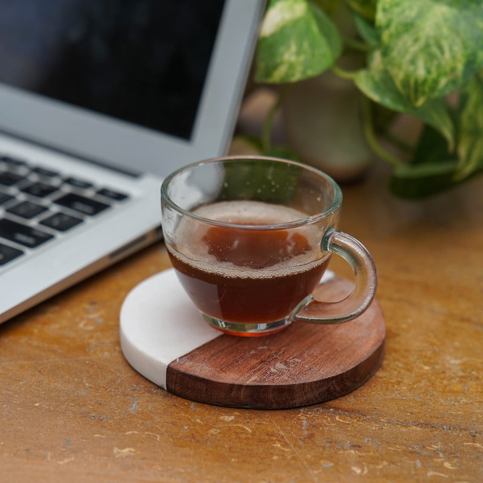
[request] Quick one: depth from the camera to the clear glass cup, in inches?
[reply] 14 inches
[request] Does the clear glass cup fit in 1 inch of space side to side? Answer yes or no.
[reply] No
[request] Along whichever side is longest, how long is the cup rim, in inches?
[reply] 3 inches
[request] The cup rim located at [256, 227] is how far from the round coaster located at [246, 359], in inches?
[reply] 2 inches
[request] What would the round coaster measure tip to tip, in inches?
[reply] 4 inches
